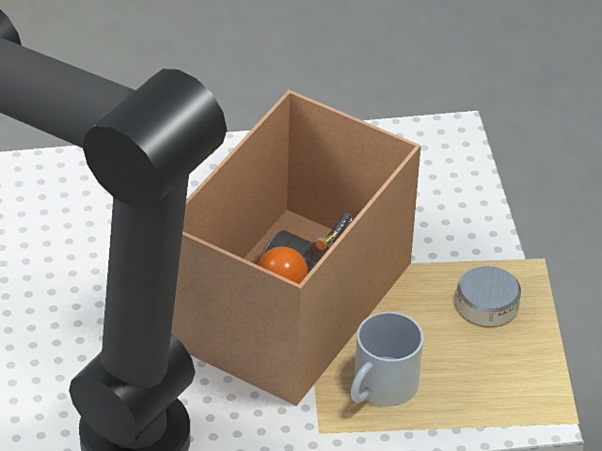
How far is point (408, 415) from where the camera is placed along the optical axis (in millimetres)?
2694

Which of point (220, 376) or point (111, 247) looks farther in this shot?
point (220, 376)

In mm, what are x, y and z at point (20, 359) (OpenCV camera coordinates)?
(-364, 174, 2746)

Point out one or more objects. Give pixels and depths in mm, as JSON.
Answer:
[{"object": "mug", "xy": [388, 359], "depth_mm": 2644}]

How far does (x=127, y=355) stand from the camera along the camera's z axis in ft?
8.11

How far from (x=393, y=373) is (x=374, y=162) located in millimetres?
300

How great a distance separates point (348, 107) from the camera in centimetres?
410.7

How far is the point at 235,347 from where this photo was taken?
269.2 centimetres

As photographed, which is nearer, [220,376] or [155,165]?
[155,165]

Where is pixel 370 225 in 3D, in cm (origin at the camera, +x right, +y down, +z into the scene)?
(8.7, -0.1, 267.5)

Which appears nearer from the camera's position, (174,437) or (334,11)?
(174,437)

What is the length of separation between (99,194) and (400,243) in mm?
447

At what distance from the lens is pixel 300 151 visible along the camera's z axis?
2856mm

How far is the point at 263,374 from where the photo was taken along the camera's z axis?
269.6 centimetres

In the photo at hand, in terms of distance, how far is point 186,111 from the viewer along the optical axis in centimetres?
221.7

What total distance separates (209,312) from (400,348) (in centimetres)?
25.7

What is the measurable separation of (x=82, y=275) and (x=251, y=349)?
0.31 meters

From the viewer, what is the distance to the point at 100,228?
2.92 m
